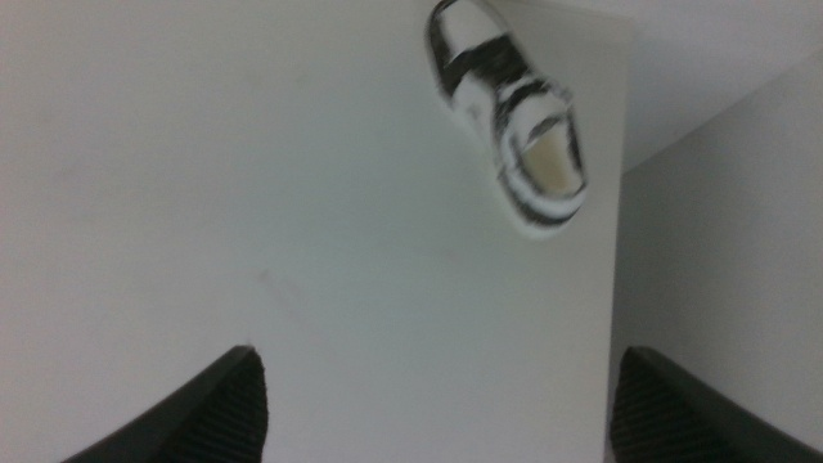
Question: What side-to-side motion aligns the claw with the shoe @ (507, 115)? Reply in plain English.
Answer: Roughly 0.049 metres to the right for the shoe @ (507, 115).

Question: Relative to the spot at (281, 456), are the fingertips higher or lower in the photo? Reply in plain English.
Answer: In the photo, the fingertips appear higher than the spot at (281, 456).

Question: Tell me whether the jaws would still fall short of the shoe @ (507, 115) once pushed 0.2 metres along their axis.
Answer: yes

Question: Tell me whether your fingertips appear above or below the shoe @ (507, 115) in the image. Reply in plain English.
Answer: The fingertips appear below the shoe @ (507, 115) in the image.

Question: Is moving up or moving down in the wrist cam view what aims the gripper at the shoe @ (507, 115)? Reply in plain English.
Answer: It has to go up to point at the shoe @ (507, 115).

